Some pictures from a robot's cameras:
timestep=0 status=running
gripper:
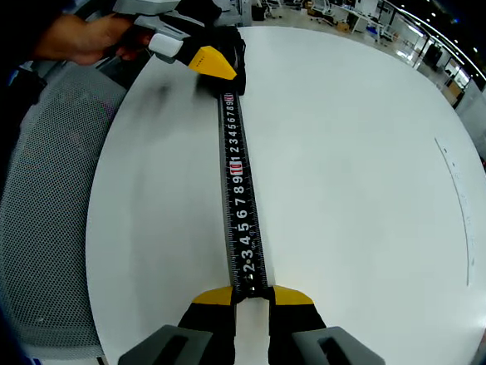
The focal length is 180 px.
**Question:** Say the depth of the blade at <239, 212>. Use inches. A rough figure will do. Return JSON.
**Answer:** {"value_in": 5}

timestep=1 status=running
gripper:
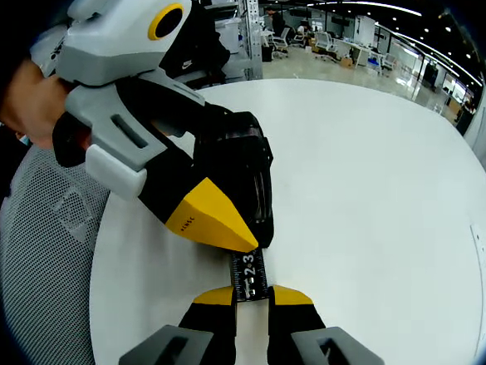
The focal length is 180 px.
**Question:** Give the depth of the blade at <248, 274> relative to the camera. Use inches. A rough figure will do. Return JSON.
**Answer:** {"value_in": 4}

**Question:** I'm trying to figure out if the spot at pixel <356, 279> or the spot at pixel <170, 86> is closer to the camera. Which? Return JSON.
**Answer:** {"value": "spot at pixel <356, 279>"}

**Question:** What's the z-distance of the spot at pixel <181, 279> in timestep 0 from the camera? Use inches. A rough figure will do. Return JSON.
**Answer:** {"value_in": 5}

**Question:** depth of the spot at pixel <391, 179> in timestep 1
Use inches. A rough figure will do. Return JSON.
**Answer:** {"value_in": 6}

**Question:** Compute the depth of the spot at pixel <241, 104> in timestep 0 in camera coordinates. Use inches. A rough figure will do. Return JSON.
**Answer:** {"value_in": 7}

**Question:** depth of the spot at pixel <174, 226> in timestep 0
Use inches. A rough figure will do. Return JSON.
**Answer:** {"value_in": 6}

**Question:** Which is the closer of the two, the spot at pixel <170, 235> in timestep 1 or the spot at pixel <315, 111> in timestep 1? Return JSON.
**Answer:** {"value": "spot at pixel <170, 235> in timestep 1"}

